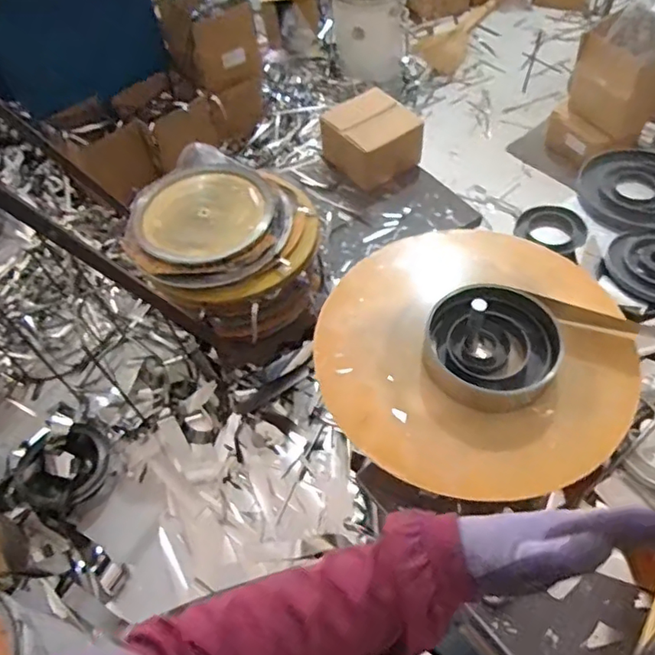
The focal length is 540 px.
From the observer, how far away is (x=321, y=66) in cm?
244.6

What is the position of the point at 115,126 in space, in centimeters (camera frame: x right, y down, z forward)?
(-74.9, -71.2, 196.5)

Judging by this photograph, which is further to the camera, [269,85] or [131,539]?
[269,85]

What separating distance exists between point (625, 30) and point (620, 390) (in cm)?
162.8

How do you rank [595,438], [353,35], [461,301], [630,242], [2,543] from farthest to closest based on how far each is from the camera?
[353,35] → [2,543] → [630,242] → [461,301] → [595,438]

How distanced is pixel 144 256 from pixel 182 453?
55.9 cm

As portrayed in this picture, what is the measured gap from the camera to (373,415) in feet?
2.121

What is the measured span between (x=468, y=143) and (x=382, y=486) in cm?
177.3

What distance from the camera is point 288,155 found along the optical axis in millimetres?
2176

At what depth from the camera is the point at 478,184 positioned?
6.568 feet

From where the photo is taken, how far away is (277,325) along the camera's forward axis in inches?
56.82

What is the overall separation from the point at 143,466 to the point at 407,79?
189.7 cm

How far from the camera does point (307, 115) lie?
2259 mm

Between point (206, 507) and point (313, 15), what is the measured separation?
2.235 m

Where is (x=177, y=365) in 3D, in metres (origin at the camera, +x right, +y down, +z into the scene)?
(-0.448, 0.114, 1.630)

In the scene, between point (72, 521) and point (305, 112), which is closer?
point (72, 521)

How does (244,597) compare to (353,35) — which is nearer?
(244,597)

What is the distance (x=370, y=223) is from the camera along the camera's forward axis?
67.08 inches

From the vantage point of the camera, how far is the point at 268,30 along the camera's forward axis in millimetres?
2387

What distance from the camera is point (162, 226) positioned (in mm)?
1288

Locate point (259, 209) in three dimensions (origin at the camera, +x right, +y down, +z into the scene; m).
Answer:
(-0.162, -0.284, 1.314)

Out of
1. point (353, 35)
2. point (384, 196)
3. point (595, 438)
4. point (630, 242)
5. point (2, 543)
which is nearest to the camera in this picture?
point (595, 438)

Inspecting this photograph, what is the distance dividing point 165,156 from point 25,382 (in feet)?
3.041
